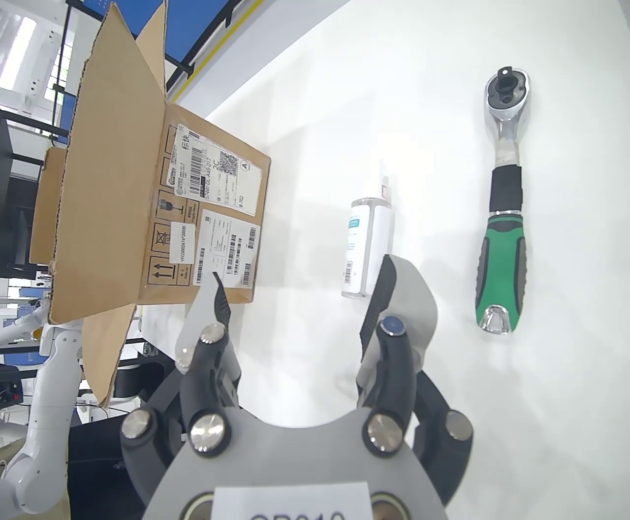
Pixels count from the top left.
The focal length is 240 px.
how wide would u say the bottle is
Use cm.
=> 3.9 cm
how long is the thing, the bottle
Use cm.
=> 9.7 cm
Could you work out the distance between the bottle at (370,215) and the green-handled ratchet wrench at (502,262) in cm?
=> 10.8 cm
